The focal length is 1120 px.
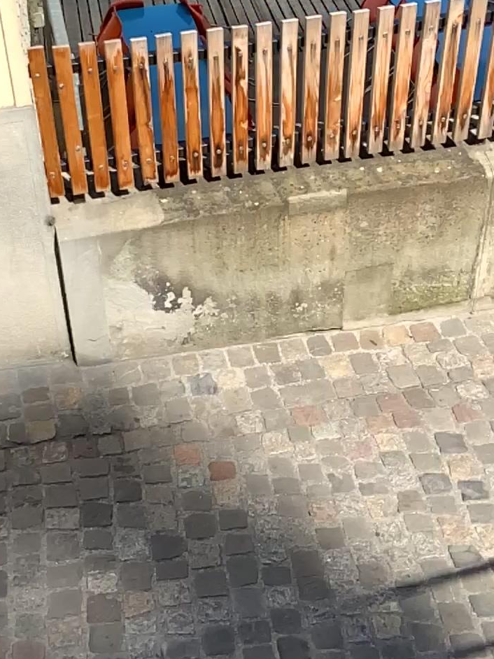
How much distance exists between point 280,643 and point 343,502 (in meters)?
0.60

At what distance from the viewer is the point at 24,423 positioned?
3831 mm

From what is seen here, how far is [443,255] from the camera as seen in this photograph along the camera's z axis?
13.6 ft

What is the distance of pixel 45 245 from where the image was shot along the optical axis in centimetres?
368

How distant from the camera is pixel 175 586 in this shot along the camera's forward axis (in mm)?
3346

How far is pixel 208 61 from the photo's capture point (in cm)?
348

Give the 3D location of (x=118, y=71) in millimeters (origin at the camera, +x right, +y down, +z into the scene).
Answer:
(-396, -796, 3406)

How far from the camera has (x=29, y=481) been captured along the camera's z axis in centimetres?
365

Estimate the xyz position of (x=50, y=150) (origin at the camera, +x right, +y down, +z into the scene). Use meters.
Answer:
(-0.62, -0.56, 3.47)

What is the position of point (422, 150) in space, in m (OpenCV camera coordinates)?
(0.61, -0.62, 3.90)

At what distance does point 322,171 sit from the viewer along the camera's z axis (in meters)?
3.82

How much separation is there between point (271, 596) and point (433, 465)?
79 cm

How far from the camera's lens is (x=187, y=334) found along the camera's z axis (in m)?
4.06

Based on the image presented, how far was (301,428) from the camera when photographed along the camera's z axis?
3912 millimetres
